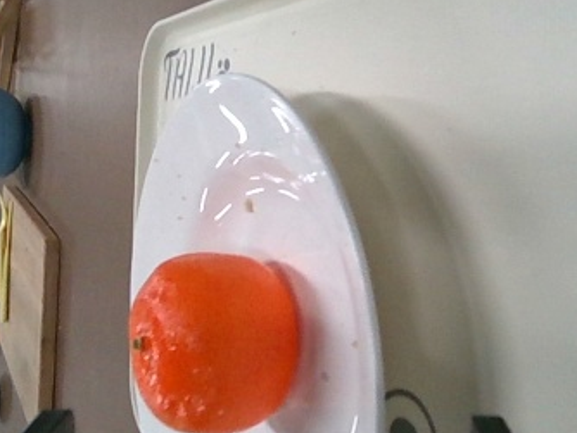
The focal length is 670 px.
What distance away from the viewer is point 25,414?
909 mm

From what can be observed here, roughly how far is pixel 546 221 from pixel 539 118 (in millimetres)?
28

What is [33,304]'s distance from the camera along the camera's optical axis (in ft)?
2.535

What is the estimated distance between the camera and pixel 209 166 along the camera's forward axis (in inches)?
12.43

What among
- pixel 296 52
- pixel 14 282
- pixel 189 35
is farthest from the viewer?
pixel 14 282

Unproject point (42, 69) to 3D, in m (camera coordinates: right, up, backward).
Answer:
(-0.300, 0.180, -0.823)

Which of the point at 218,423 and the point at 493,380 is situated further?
the point at 218,423

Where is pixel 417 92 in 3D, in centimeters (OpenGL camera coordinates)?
(4.3, 4.2, -22.1)

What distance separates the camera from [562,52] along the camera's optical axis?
0.171 metres

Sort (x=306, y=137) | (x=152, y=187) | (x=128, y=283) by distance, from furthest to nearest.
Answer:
1. (x=128, y=283)
2. (x=152, y=187)
3. (x=306, y=137)

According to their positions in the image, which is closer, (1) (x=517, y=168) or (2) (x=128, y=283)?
(1) (x=517, y=168)

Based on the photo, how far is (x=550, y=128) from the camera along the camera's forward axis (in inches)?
6.89

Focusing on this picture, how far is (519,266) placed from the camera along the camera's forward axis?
0.606ft

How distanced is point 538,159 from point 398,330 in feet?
0.269

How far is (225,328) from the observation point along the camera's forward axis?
0.825ft

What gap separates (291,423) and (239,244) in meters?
0.085

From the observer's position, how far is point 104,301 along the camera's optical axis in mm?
568

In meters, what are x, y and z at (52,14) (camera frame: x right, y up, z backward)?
(-0.267, 0.230, -0.762)

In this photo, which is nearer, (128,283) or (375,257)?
(375,257)

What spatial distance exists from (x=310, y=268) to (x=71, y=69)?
0.496 metres

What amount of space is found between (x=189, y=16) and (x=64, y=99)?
0.378 metres

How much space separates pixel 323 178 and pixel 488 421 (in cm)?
9.0

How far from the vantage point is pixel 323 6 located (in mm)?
270
